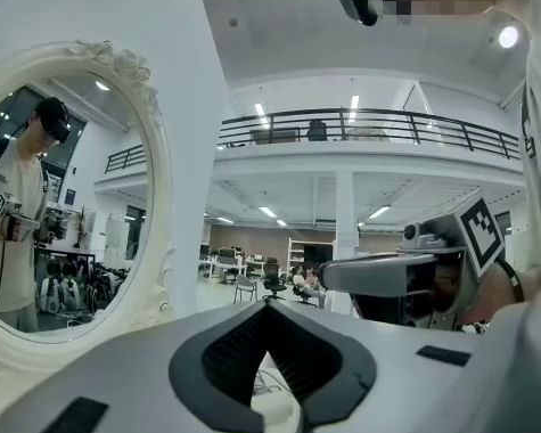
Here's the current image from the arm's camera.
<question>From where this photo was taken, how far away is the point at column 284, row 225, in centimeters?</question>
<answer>568.9 cm</answer>
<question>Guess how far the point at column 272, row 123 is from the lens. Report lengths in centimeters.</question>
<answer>307.8 cm</answer>
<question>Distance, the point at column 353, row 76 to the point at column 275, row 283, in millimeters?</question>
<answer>5719 mm</answer>
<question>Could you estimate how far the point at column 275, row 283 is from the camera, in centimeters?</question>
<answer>453.0 cm</answer>
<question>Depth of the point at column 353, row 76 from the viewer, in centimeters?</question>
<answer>328.9 cm</answer>
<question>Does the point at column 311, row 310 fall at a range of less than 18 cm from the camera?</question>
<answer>yep</answer>
